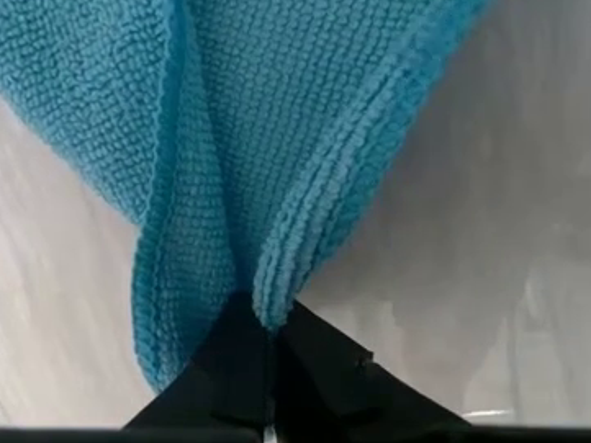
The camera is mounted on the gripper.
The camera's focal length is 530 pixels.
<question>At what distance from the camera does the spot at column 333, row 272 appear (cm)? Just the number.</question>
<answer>11.1</answer>
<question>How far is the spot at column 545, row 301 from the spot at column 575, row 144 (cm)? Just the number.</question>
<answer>2.9</answer>
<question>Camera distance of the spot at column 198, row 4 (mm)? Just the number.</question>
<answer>98</answer>
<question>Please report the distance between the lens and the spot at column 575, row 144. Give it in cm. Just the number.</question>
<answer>9.4</answer>
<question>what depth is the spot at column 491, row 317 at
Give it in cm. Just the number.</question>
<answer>10.8</answer>
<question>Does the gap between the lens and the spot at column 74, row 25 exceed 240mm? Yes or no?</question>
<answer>No</answer>
